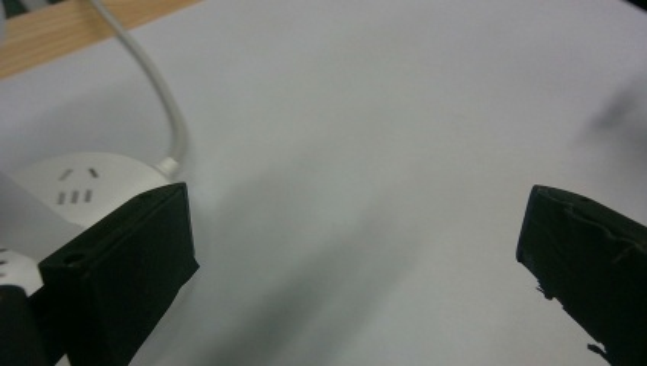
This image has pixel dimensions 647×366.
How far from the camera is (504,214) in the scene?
23.8 cm

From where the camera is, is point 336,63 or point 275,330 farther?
point 336,63

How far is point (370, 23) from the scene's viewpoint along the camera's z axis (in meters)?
0.325

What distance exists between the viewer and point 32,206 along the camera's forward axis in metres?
0.132

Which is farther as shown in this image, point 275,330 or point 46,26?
point 46,26

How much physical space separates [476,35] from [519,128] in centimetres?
11.9

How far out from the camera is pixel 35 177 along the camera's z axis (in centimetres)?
17.7

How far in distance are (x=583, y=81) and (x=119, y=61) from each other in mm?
420

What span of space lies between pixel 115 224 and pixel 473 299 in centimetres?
20.4

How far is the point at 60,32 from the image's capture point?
0.964ft

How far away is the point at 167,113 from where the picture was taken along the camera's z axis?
0.246 metres

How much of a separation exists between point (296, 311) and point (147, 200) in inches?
5.33

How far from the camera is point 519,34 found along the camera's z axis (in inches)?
13.59

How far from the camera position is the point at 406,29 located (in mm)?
327

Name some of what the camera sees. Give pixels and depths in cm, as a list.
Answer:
- white power strip (84, 186): 17.8 cm

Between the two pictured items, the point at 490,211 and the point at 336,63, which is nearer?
the point at 490,211

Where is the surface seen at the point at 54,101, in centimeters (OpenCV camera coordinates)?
(-19.6, -6.0, 23.9)

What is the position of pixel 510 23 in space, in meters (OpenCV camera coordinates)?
(0.200, -0.171, 0.352)
